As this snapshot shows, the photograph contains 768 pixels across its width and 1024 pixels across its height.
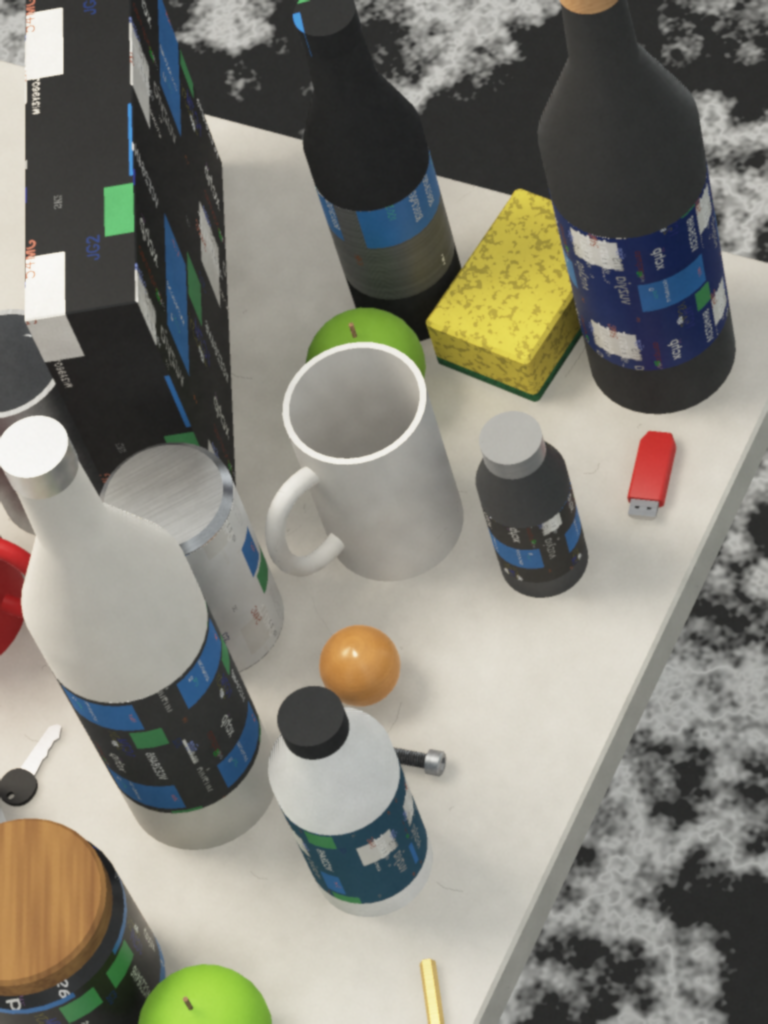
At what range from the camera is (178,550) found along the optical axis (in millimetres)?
1384

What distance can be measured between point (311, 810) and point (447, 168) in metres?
1.225

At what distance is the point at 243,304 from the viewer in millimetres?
1690

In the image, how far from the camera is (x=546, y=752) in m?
1.512

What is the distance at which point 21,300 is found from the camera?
5.643 feet

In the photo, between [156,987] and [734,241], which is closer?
[156,987]

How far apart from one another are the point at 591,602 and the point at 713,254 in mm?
181

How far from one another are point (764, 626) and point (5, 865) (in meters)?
0.966

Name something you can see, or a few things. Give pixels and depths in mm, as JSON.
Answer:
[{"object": "ball", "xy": [360, 665], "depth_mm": 1514}, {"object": "bottle", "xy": [529, 507], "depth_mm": 1491}]

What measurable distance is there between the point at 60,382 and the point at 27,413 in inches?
2.28

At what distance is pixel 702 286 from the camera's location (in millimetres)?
1531

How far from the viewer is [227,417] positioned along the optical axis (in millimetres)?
1634

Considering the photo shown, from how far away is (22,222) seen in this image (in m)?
1.749

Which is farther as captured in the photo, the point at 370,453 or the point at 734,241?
the point at 734,241

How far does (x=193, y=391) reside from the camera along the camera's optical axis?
154.7 centimetres

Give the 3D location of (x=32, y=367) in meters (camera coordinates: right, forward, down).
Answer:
(-0.180, 1.611, -0.074)

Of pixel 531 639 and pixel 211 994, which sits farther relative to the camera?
pixel 531 639

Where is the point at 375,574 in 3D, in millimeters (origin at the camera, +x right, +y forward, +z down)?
(-4, 1576, 31)
